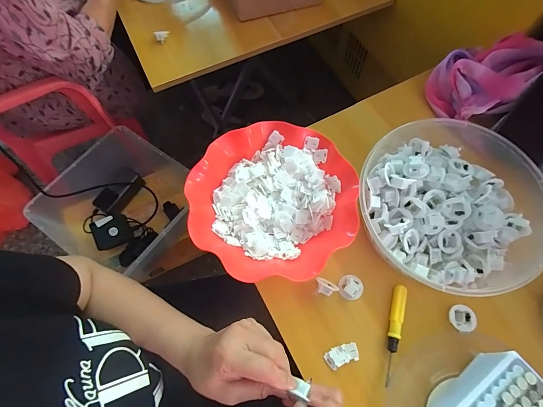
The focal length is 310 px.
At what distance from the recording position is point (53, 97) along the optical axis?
27.47 inches

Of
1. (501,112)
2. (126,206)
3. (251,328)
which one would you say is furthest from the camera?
(126,206)

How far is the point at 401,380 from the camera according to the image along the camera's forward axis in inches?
14.58

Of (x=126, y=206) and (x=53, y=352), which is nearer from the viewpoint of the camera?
(x=53, y=352)

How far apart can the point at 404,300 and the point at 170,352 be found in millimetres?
297

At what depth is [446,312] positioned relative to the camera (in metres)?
0.402

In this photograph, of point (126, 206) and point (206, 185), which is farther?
point (126, 206)

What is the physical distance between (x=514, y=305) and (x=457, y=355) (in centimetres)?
10.7

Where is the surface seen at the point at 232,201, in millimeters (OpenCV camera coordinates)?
(-55, -3, 433)

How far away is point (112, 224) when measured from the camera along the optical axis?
775 mm

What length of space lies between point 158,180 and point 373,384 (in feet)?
2.433

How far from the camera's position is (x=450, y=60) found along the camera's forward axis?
1.666 ft

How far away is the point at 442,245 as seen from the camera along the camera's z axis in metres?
0.420

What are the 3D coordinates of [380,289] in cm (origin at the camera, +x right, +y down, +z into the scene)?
(14.8, 11.7, 41.8)

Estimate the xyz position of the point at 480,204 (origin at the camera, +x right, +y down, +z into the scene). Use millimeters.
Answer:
(279, 2, 412)

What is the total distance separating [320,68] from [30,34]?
0.908 meters

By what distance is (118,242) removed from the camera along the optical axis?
0.776 metres

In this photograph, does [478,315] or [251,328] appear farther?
[478,315]

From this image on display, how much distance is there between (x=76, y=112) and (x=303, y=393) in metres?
0.781

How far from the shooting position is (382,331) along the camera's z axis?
15.68 inches

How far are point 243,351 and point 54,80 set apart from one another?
66.5 cm

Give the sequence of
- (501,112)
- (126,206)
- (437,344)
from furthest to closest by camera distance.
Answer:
(126,206), (501,112), (437,344)

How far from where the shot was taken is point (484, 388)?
0.323m
